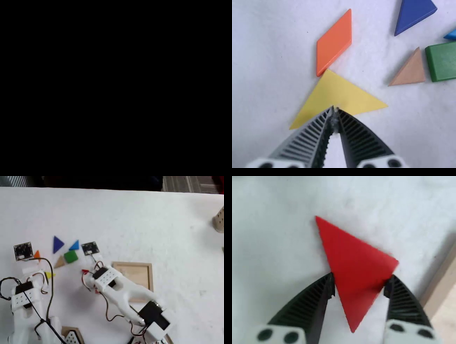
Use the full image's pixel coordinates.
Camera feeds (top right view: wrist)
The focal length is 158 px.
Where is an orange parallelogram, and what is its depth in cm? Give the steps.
Position in the image: (334, 42)
Endpoints: (324, 33), (343, 52)
Size in the image = √((343 - 324)² + (52 - 33)²) = 27 px
Physical size ≈ 2.6 cm
Depth = focal length × physical size / size in the image = 158 × 2.6 / 27 = 15.2 cm
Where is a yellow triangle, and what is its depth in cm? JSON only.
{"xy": [337, 98], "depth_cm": 14.5}
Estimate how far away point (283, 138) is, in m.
0.156
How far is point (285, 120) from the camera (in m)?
0.157
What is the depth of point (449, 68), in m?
0.141
